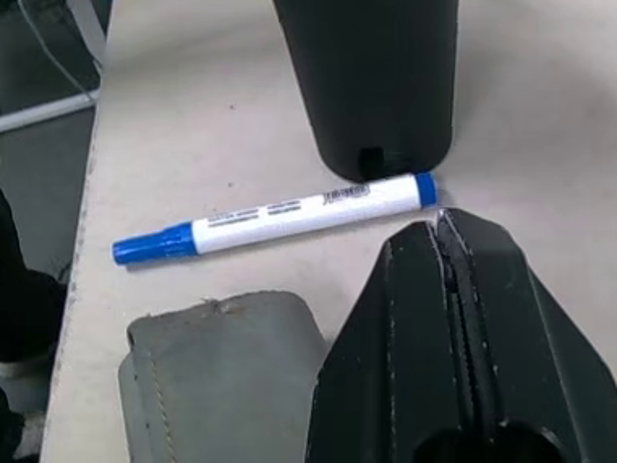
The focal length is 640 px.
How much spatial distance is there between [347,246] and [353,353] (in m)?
0.174

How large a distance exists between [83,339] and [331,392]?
19.0cm

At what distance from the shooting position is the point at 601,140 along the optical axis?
0.254 metres

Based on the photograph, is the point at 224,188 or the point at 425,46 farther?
the point at 224,188

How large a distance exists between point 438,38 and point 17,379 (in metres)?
1.130

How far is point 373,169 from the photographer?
0.849ft

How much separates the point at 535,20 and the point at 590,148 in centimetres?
10.6

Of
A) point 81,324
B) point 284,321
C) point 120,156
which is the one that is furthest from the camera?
point 120,156

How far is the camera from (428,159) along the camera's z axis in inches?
10.17

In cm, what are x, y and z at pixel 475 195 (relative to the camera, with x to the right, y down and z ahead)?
(6.5, -1.4, 24.6)

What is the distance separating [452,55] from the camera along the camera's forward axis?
24.3cm

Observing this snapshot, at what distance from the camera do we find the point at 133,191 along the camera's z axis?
0.289m

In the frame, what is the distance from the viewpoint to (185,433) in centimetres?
16.8

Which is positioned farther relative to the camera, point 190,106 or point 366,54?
point 190,106

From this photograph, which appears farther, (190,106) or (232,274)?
(190,106)

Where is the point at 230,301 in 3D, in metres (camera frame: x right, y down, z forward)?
(-0.023, 0.021, 0.197)

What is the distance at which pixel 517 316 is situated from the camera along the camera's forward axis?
0.221 ft

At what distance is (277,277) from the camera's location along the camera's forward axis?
9.38 inches

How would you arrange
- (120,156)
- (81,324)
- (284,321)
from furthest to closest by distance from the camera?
(120,156) → (81,324) → (284,321)

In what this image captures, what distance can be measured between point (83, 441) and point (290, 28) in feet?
0.499

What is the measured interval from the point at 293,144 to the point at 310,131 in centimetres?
1.1

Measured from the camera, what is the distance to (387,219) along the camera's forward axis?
249 mm

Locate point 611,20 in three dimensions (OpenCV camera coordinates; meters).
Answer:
(0.156, -0.109, 0.312)
